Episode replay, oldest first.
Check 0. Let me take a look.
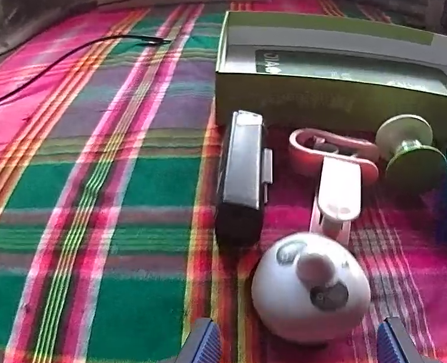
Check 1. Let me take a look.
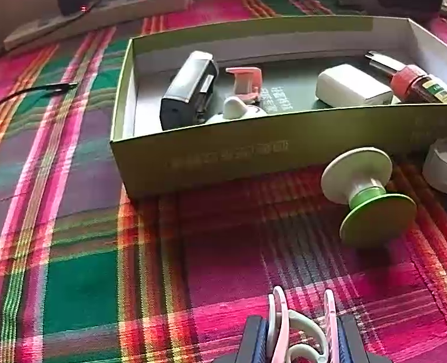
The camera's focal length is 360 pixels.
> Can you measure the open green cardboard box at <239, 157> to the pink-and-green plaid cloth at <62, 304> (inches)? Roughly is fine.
4 in
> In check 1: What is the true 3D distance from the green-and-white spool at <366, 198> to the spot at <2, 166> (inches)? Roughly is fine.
9 in
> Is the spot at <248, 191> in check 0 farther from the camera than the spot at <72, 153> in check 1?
no
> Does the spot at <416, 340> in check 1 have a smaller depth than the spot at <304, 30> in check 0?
yes
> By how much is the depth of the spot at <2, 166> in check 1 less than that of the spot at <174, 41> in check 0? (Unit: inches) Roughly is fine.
5 in
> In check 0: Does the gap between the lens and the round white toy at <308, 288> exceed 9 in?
no
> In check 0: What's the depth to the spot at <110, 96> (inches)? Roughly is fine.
10 in
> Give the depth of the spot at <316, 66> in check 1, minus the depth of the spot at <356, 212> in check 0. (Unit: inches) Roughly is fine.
5 in
